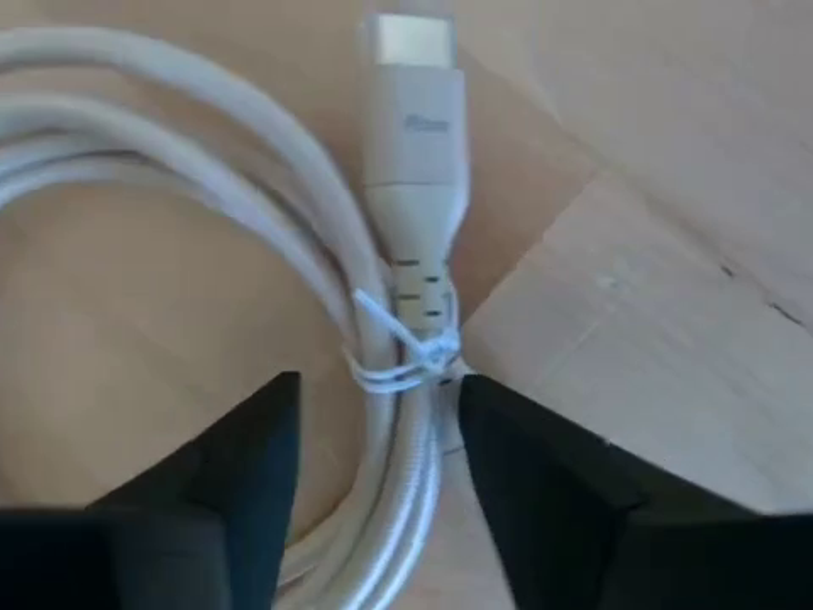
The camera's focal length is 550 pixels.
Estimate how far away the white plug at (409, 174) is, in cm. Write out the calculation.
True span ≈ 1.7 cm
Edge pixels: (365, 174), (468, 174)
Span in pixels = 468 - 365 = 103 px
Depth = focal length * true span / span in pixels = 550 * 1.7 / 103 = 9.1 cm
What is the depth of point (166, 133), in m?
0.096
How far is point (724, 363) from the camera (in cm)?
10.3
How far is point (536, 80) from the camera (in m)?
0.100
